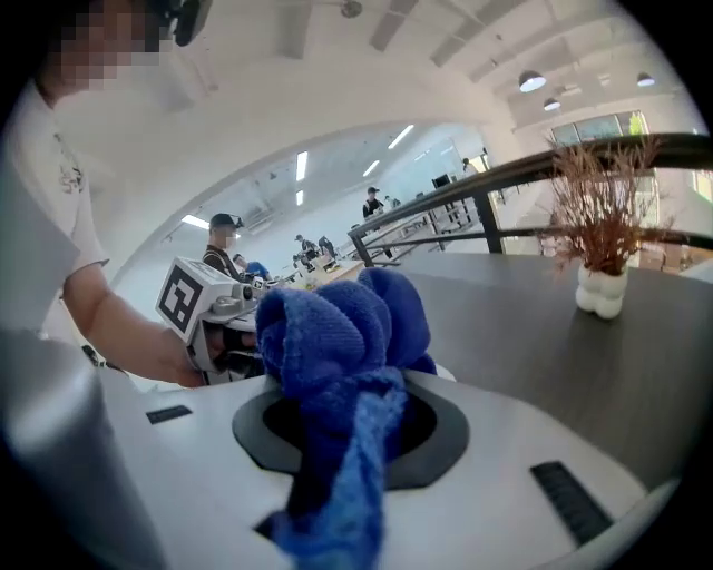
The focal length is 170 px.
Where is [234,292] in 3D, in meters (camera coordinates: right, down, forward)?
(-0.147, 0.012, 0.178)

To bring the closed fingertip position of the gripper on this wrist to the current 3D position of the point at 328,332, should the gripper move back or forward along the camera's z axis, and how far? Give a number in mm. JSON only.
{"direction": "back", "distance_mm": 38}

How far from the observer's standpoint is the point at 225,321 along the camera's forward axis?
0.136 meters

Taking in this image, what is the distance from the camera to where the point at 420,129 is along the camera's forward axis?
3457mm

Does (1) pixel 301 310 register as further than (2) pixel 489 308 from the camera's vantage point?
No

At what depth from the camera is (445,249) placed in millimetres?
2444

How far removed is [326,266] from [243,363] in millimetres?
1669

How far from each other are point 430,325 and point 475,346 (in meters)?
0.120

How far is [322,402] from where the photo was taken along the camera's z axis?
6.4 centimetres

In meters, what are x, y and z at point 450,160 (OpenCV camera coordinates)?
(2.610, -3.374, 3.739)

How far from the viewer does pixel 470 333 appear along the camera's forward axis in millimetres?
289

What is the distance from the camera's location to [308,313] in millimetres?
69

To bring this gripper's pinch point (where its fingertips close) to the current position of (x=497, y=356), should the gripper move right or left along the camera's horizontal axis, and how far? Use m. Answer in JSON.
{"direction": "right", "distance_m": 0.238}

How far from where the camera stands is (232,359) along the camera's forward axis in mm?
149

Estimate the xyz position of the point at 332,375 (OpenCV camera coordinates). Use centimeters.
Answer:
(-1.1, 4.1, 6.8)

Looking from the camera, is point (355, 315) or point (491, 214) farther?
point (491, 214)

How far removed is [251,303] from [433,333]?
0.350 meters

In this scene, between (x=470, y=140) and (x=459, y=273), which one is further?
(x=470, y=140)

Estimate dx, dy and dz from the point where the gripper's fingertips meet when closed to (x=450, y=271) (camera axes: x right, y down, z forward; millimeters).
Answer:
(333, -91, 435)

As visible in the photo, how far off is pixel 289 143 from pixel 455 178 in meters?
3.240

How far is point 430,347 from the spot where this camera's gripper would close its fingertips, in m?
0.271

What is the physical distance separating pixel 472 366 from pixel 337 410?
27.2cm

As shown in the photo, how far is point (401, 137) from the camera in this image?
3.748 metres

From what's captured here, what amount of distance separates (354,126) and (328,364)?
2.509 meters

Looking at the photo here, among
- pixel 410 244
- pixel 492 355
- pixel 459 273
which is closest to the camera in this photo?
pixel 492 355

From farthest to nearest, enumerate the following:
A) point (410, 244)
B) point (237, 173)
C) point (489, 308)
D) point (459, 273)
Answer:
point (237, 173), point (410, 244), point (459, 273), point (489, 308)

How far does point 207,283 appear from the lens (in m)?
0.128
